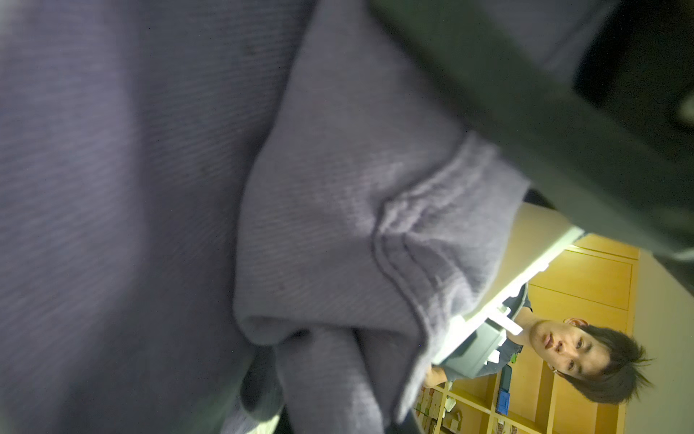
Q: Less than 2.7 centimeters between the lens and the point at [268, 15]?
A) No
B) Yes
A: A)
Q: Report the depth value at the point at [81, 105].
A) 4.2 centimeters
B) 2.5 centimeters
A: A)
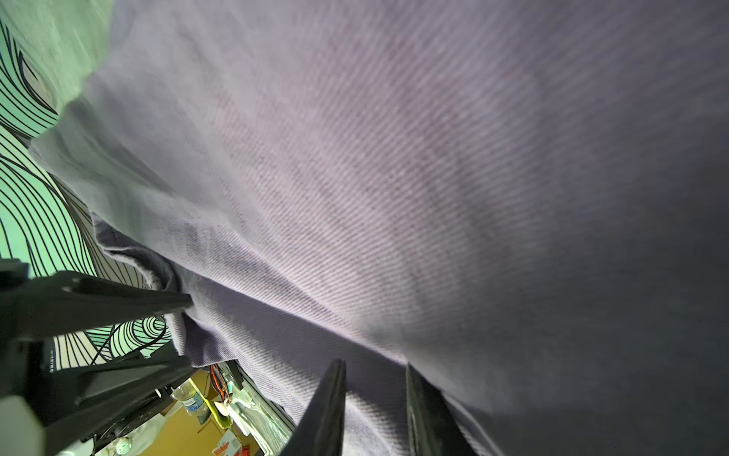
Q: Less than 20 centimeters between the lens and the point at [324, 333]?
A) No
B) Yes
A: B)
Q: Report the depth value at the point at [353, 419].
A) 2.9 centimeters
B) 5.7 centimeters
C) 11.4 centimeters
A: C)
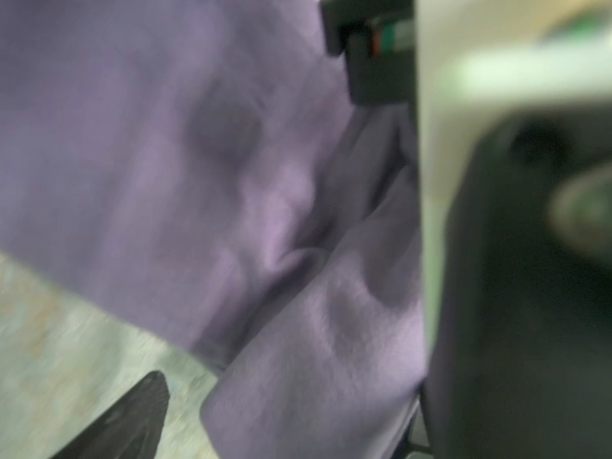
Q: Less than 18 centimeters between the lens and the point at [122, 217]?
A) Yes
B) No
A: A)
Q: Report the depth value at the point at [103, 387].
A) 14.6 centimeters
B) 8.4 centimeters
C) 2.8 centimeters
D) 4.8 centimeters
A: A)
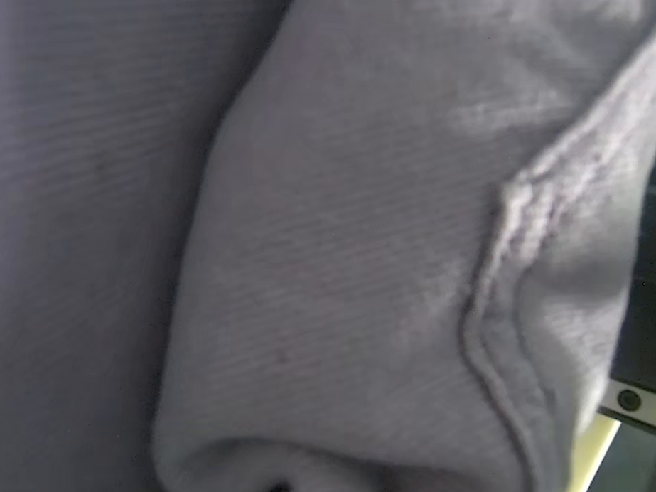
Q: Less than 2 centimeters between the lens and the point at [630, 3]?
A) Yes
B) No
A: B)
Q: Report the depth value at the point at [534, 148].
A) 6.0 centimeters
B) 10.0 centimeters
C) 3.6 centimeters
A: A)
